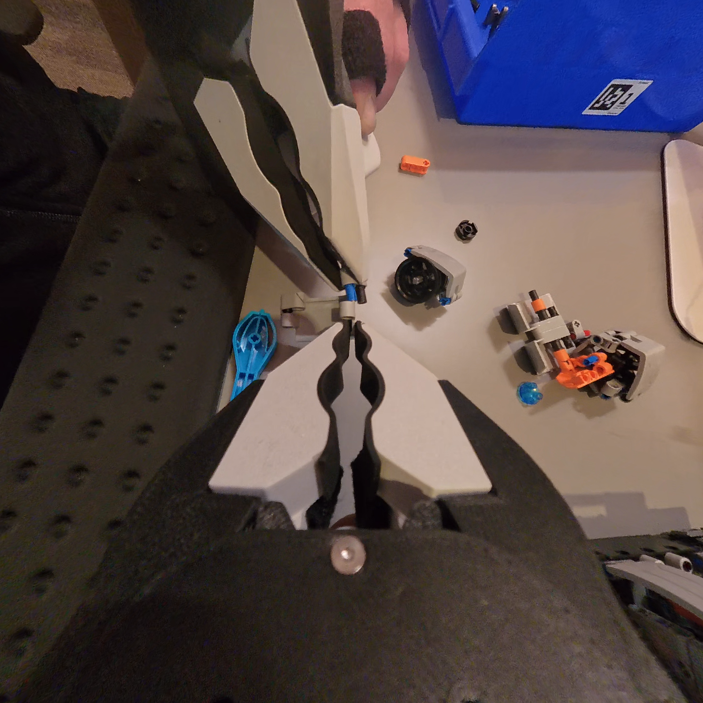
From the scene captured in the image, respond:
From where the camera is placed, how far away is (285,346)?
0.19 meters

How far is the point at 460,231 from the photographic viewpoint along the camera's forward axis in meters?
0.23

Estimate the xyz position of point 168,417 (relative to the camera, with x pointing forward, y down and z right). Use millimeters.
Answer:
(153, 34, -95)

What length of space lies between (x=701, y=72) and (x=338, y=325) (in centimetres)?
38.5

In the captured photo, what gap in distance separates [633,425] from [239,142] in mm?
305

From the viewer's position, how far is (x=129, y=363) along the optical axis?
0.16m

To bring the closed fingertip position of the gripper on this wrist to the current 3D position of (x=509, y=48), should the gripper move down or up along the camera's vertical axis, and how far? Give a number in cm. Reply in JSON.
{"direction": "up", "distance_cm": 19.8}

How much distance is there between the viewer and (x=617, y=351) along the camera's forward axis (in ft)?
0.66

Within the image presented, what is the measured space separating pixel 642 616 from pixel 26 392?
306 mm

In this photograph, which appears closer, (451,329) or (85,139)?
(451,329)

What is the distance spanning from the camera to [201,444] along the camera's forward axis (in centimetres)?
7.3

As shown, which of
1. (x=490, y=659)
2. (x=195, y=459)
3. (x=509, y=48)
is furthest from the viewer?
(x=509, y=48)

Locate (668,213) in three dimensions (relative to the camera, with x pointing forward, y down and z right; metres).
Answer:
(0.273, -0.128, 0.293)

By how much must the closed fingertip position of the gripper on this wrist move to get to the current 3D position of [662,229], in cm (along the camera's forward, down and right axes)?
(12.0, -9.8, 28.7)

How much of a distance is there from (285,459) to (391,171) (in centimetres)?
24.9

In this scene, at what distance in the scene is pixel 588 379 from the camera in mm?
185

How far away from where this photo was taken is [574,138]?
0.935 feet

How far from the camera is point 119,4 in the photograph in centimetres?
44.0

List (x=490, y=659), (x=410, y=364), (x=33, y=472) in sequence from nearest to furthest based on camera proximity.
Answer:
(x=490, y=659) → (x=410, y=364) → (x=33, y=472)

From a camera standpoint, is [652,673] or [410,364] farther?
[410,364]

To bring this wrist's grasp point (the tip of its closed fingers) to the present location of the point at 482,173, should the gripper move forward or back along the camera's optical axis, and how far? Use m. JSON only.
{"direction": "forward", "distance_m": 0.104}

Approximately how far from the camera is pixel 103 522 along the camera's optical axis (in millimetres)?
137

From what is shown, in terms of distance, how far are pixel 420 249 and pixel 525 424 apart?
0.14m

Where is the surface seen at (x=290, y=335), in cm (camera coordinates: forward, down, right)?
(19.3, -1.1, -4.0)

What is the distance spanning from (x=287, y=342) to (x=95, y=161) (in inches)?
9.55

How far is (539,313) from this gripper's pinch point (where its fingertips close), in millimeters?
153

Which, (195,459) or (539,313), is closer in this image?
(195,459)
